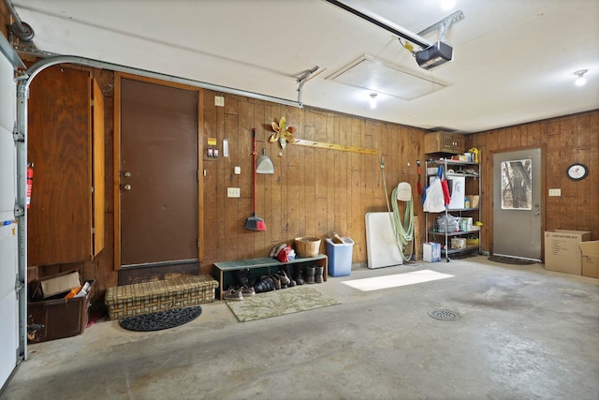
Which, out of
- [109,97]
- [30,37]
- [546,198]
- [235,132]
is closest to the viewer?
[30,37]

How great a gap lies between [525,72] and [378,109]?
1981 millimetres

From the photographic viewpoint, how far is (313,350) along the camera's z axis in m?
2.43

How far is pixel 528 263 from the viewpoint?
557cm

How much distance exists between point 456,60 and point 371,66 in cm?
90

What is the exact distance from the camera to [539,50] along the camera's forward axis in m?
2.91

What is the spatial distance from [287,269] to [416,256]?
3062mm

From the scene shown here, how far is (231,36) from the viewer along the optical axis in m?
2.63

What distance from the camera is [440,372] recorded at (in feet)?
6.97

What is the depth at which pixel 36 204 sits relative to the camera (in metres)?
2.50

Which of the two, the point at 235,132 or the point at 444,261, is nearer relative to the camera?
the point at 235,132

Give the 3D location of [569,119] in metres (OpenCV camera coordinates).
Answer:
(4.98, -1.48, 5.30)

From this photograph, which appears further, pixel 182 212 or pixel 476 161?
pixel 476 161

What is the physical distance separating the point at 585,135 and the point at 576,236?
1.84 metres

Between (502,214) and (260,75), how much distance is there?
588 centimetres

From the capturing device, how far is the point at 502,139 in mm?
6191

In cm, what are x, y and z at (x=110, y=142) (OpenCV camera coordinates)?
(-218, -66, 331)

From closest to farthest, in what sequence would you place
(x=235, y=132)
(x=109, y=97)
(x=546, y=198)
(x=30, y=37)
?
(x=30, y=37) → (x=109, y=97) → (x=235, y=132) → (x=546, y=198)

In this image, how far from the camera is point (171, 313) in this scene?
3172 millimetres

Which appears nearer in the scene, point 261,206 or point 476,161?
point 261,206

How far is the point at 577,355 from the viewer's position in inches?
92.1

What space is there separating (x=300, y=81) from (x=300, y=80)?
0.05m

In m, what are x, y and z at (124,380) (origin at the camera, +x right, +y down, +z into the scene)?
(-1.25, 1.28, 2.04)
